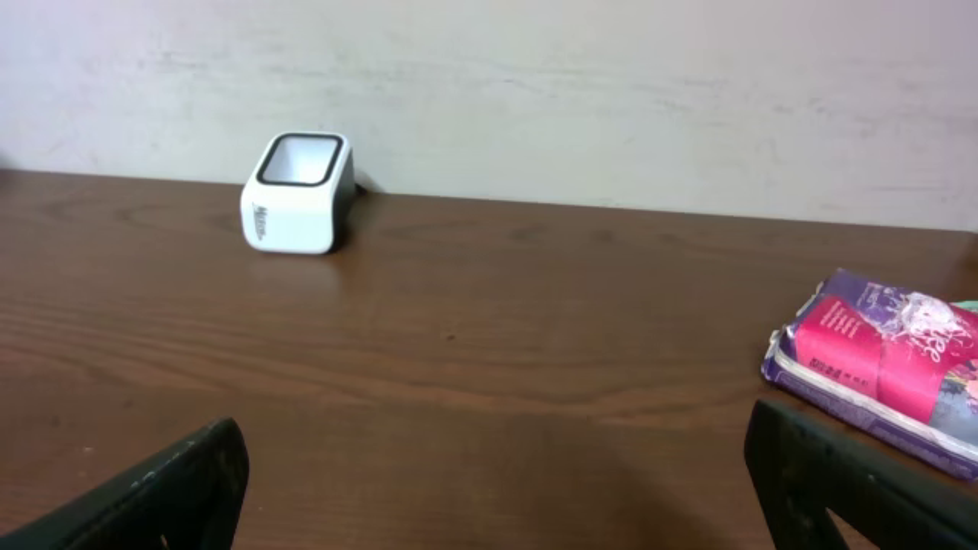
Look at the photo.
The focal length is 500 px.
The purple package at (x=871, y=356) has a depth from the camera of 307 mm.
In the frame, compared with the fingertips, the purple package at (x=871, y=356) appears higher.
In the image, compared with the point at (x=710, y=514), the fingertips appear higher.
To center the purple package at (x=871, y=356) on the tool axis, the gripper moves 241 mm to the right and 104 mm down.
